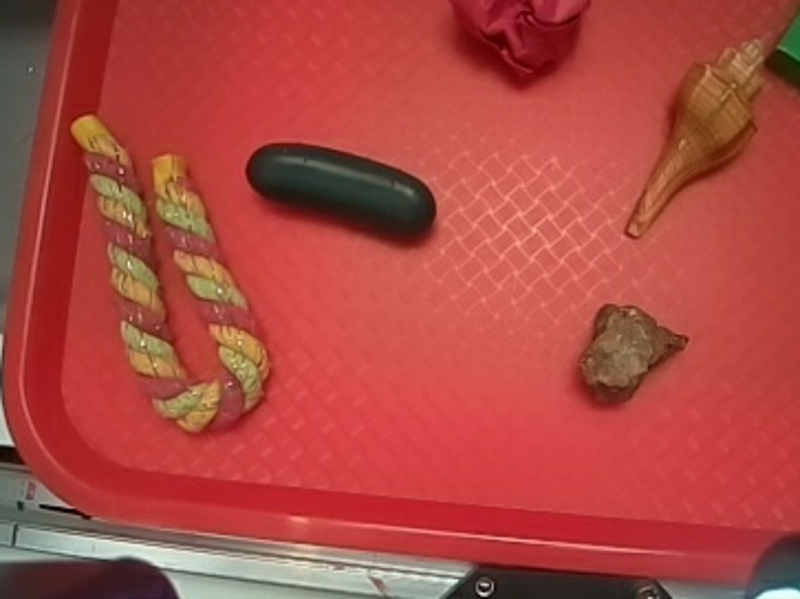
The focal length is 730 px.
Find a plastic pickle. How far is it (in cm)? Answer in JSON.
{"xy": [342, 190], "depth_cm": 26.6}
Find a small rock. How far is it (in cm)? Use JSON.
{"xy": [626, 353], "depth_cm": 24.8}
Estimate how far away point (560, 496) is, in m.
0.28
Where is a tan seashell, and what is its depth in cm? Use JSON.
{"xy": [701, 133], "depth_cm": 26.5}
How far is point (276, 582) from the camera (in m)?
0.28
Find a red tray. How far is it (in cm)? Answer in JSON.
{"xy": [437, 432], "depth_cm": 27.9}
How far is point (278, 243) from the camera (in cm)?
28.8
